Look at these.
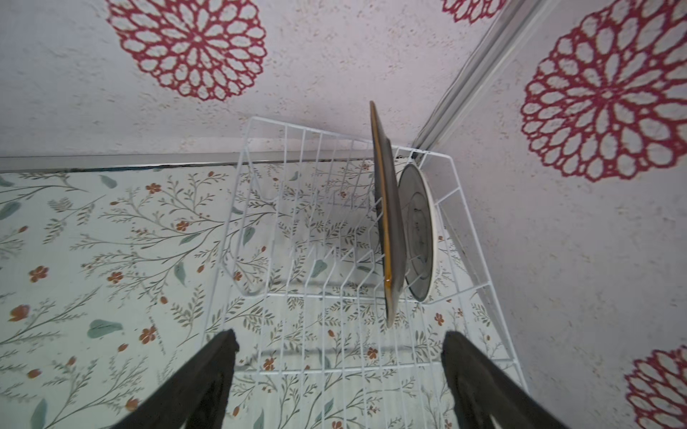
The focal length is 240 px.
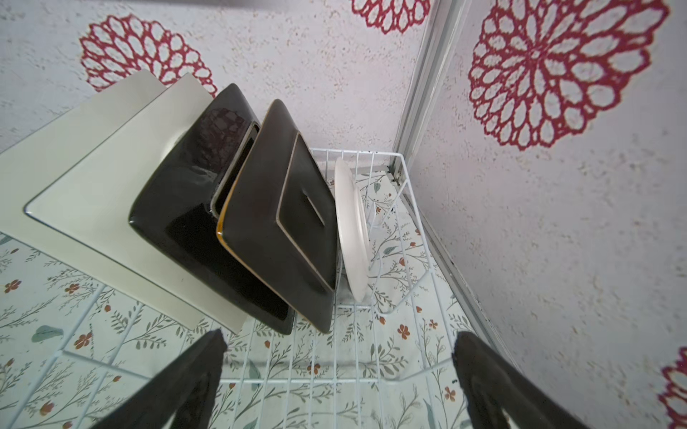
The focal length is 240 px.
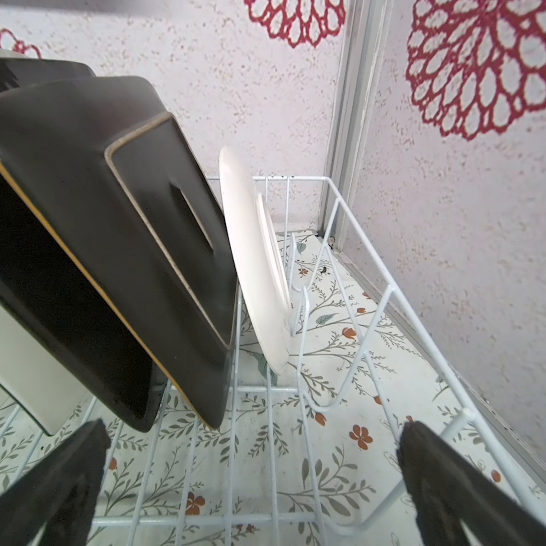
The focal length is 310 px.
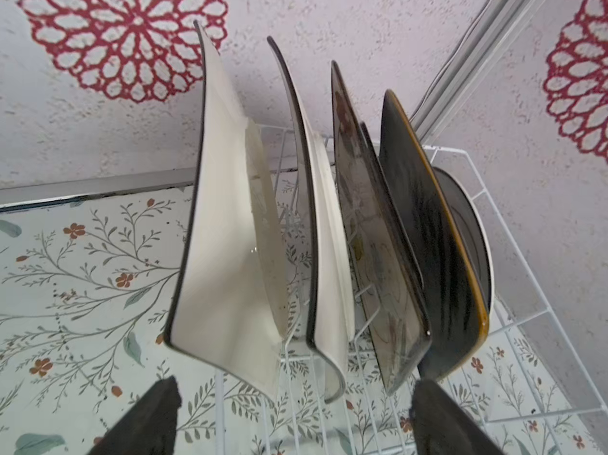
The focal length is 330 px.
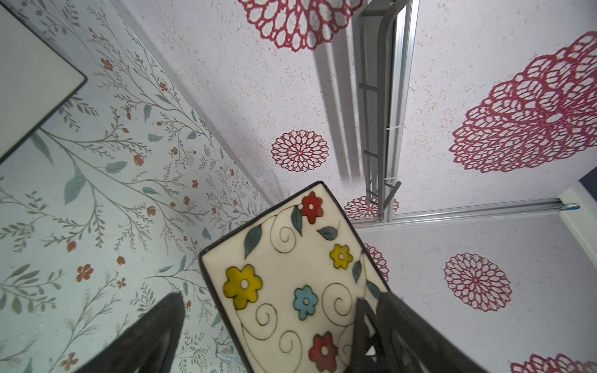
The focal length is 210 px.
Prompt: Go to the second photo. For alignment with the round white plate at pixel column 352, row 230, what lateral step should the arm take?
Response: right 1.4 cm

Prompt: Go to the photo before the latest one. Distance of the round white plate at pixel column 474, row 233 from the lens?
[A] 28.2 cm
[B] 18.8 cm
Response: A

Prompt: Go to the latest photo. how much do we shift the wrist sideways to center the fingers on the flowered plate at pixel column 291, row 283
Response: right 1.5 cm

